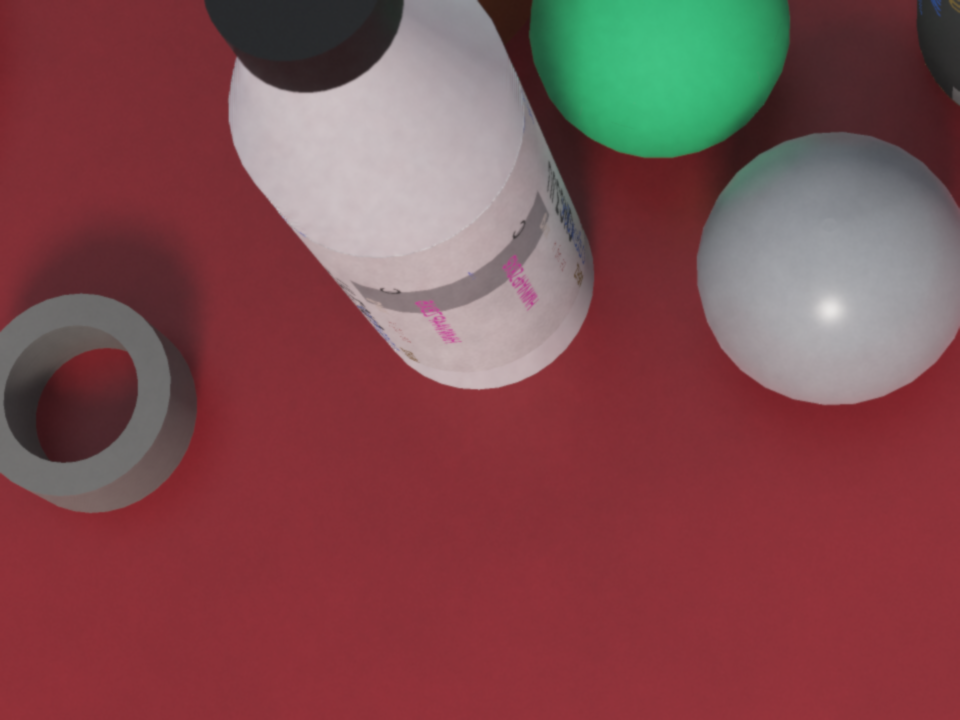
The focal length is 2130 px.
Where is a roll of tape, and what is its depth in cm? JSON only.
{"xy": [147, 428], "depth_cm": 47.4}
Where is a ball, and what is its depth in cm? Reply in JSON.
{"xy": [832, 268], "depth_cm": 41.6}
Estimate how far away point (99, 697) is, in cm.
47.9
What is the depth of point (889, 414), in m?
0.463
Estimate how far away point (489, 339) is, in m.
0.447
